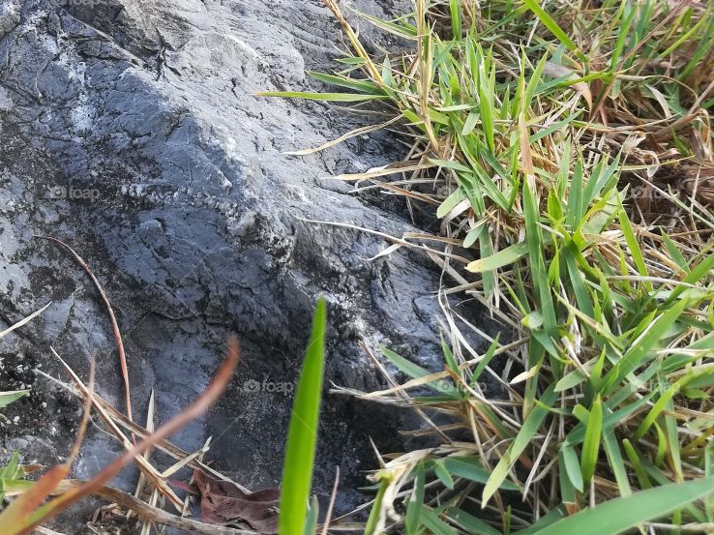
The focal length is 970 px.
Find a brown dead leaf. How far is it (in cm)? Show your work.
Location: (236, 503)
Edges: (194, 485), (277, 518)
Span in the image = √((277 - 194)² + (518 - 485)²) = 89 px
True span ≈ 3.5 cm
Distance = focal length × true span / span in the image = 970 × 3.5 / 89 = 38.1 cm
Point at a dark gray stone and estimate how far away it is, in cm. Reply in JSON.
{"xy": [124, 171], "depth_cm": 43.5}
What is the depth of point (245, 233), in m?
0.415
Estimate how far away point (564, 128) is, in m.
0.466
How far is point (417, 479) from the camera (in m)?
0.371
